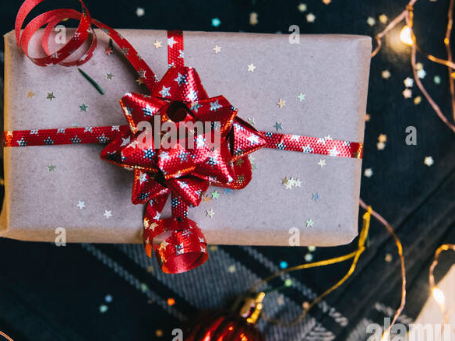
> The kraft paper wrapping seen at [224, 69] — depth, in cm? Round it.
40
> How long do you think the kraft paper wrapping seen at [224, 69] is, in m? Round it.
0.19
